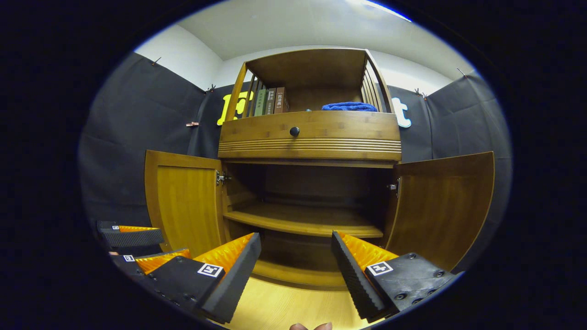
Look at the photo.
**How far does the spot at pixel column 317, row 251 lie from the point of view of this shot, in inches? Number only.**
27.3

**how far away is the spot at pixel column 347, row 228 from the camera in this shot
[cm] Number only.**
40.7

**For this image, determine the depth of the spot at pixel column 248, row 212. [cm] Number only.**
55.2

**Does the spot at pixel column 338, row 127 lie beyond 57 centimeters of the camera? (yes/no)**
No.

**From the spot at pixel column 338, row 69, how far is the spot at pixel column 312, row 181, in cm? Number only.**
71.3

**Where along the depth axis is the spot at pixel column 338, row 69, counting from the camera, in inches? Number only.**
22.5

